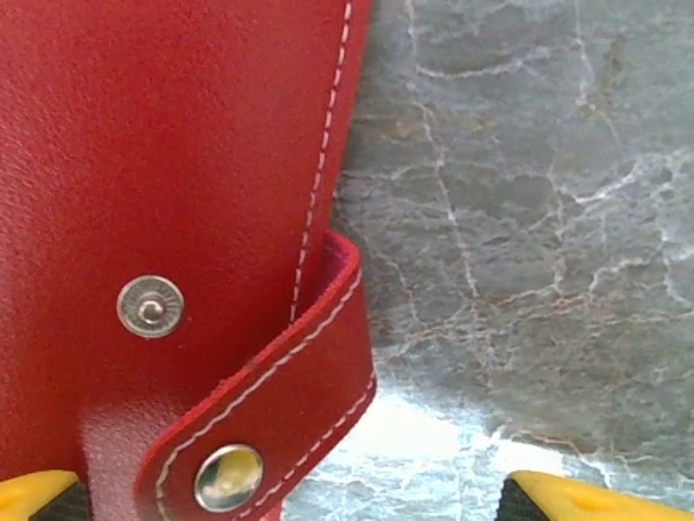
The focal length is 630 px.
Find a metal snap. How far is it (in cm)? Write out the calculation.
Position in the image: (229, 477)
Opposite edges: (201, 506), (256, 450)
Apparent span = √((256 - 201)² + (506 - 450)²) = 78 px
Physical span ≈ 1.0 cm
Distance from the camera = focal length × physical span / apparent span = 630 × 1.0 / 78 = 8.1 cm
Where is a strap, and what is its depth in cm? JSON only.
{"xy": [304, 389], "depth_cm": 8.6}
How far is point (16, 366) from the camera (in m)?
0.09
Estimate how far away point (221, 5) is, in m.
0.08
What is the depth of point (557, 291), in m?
0.10
